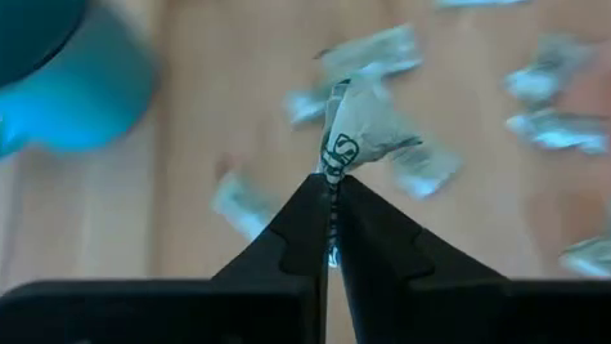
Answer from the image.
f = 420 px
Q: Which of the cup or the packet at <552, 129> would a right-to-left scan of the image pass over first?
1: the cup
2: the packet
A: 2
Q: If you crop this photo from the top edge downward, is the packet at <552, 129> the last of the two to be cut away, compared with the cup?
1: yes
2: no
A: 1
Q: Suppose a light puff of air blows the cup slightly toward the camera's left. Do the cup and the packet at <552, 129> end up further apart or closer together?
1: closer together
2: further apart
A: 2
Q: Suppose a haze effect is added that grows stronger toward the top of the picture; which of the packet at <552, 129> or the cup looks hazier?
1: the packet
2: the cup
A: 2
